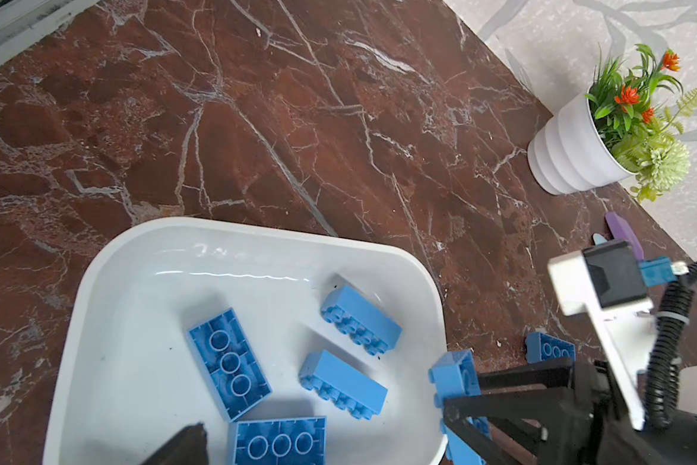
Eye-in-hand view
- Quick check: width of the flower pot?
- About 107 mm.
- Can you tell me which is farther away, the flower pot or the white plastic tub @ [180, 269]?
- the flower pot
